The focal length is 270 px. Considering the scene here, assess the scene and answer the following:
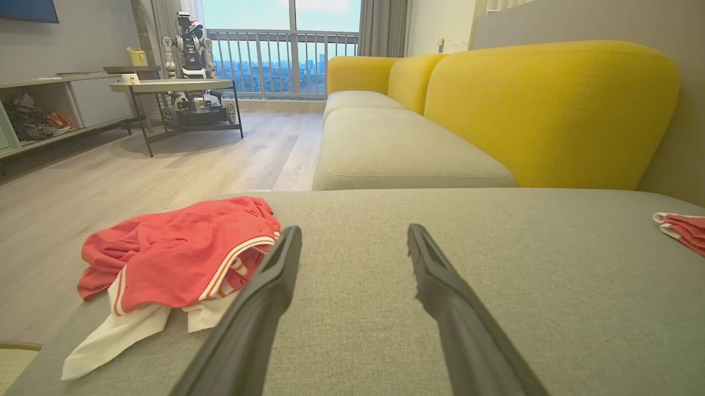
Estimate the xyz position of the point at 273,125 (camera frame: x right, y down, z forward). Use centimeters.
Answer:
(-78.7, -66.0, 277.0)

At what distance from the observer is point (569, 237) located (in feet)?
1.18

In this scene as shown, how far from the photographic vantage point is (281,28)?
3428 mm

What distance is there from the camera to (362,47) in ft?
10.97

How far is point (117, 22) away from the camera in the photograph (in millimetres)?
2460

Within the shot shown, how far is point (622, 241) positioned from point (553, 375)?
272mm

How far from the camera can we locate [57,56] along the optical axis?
75.93 inches

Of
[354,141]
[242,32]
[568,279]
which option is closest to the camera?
[568,279]

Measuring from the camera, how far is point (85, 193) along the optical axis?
4.288 feet

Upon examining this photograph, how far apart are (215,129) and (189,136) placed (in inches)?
9.15

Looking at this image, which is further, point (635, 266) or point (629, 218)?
point (629, 218)

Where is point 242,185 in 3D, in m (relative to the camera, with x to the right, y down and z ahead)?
(-0.575, -0.023, 1.436)

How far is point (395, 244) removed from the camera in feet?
1.13

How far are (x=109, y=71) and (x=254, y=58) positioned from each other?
1727 millimetres

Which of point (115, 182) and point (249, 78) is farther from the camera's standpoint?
point (249, 78)

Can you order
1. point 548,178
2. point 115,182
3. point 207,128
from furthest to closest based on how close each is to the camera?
point 207,128, point 115,182, point 548,178

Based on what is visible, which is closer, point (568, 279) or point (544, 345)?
point (544, 345)

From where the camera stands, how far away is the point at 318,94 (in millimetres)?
3756

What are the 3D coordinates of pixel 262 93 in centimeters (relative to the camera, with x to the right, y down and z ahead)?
(-121.0, -134.5, 373.5)

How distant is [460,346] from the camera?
0.204 ft

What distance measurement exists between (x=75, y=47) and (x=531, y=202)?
3235 millimetres

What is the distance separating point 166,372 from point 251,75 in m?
4.01

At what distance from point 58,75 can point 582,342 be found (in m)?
3.13
